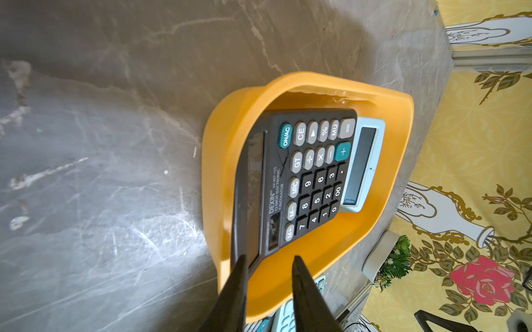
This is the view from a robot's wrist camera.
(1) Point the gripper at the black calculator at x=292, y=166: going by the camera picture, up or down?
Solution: up
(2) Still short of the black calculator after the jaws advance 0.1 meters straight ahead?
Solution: no
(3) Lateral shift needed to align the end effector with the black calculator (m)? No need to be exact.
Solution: right: 0.02 meters
